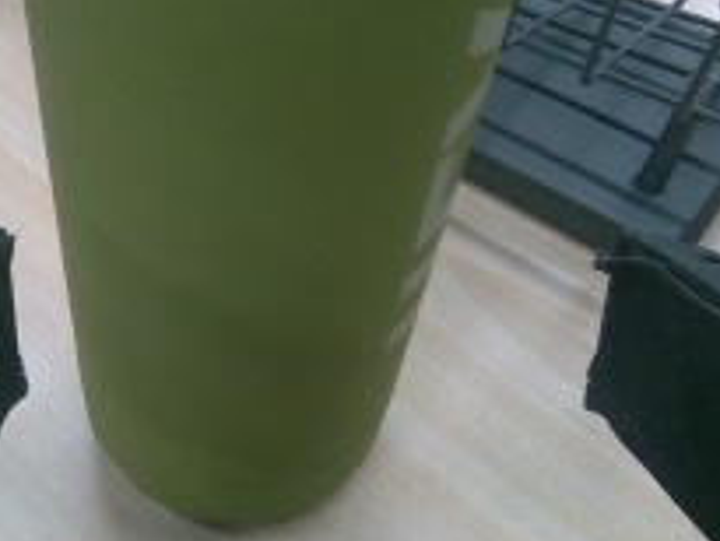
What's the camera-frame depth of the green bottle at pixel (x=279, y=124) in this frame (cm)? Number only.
9.1
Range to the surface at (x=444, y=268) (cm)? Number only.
23.6
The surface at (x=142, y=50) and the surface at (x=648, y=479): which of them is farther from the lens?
surface at (x=648, y=479)
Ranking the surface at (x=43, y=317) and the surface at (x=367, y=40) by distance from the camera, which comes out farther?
surface at (x=43, y=317)
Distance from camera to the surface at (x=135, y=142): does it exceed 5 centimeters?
yes
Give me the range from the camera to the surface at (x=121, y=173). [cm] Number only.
10.0
